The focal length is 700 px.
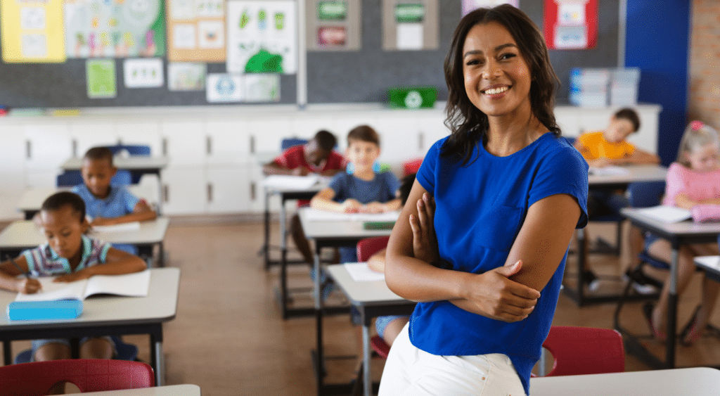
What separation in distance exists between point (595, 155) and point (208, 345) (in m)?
3.00

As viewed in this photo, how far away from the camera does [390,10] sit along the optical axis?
6500 mm

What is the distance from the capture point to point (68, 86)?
623cm

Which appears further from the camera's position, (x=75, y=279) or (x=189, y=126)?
(x=189, y=126)

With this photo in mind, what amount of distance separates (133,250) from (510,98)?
2397mm

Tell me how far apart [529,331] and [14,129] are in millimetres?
5759

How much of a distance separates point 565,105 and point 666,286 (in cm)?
333

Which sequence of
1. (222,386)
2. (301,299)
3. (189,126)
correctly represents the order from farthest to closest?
1. (189,126)
2. (301,299)
3. (222,386)

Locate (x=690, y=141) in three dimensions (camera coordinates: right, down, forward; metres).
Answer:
(1.67, -0.29, 3.52)

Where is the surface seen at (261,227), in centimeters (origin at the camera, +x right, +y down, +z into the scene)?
(-87, 26, 614)

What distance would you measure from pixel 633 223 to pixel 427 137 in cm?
302

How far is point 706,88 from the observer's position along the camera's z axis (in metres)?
6.64

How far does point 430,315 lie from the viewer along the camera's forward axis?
119 centimetres

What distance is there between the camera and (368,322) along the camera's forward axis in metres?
2.11

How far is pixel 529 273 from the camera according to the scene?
1.09 metres

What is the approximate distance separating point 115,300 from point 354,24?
4857 millimetres

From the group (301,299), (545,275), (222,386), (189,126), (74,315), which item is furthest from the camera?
(189,126)

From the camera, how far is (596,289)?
4332 millimetres

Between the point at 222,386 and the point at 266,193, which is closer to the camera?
the point at 222,386

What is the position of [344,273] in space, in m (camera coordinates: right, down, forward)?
(-0.05, 0.26, 2.38)

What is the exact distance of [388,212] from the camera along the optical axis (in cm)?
336

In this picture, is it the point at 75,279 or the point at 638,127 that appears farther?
the point at 638,127

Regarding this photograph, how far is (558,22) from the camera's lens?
6.68 metres
